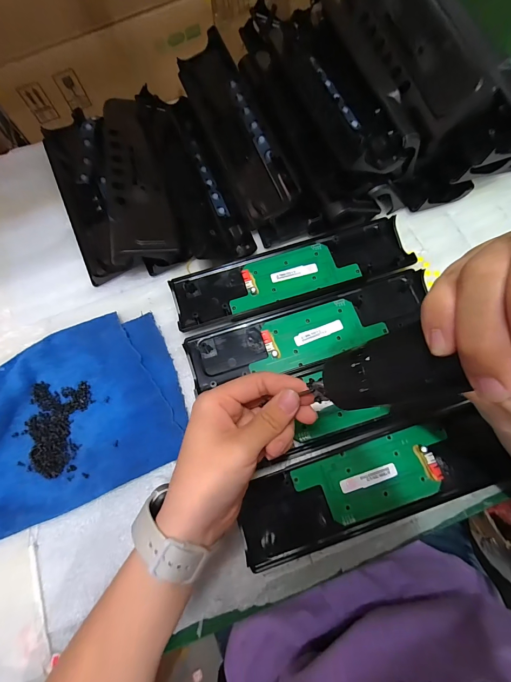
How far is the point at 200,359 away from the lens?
323mm

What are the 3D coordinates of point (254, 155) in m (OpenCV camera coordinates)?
(-0.002, -0.212, 0.370)

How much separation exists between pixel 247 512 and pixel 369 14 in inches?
20.57

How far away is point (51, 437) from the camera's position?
0.301m

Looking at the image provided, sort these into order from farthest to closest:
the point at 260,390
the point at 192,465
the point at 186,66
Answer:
the point at 186,66
the point at 260,390
the point at 192,465

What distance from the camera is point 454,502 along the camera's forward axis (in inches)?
10.86

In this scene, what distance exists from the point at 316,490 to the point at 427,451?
9.8 centimetres

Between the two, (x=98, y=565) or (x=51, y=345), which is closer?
(x=98, y=565)

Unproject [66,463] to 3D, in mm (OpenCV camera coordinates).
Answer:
(-174, 112, 296)

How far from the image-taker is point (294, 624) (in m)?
0.327

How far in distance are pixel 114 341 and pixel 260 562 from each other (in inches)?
9.42

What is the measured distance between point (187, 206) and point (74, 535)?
33.8 centimetres

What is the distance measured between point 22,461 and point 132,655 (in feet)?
0.620

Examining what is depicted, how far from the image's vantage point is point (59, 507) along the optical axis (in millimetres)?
280

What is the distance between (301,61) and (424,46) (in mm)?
119

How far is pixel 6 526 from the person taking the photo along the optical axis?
0.909ft

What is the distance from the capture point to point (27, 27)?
2.142 feet

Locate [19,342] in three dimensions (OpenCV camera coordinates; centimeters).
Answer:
(-25.4, 0.1, 34.7)

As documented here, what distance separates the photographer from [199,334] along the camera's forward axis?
1.087 feet

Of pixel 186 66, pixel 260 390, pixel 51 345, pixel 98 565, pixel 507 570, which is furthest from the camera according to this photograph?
pixel 507 570

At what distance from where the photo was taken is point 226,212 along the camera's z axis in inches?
14.66

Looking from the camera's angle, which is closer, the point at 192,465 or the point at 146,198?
the point at 192,465

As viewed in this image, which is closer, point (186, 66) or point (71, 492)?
point (71, 492)
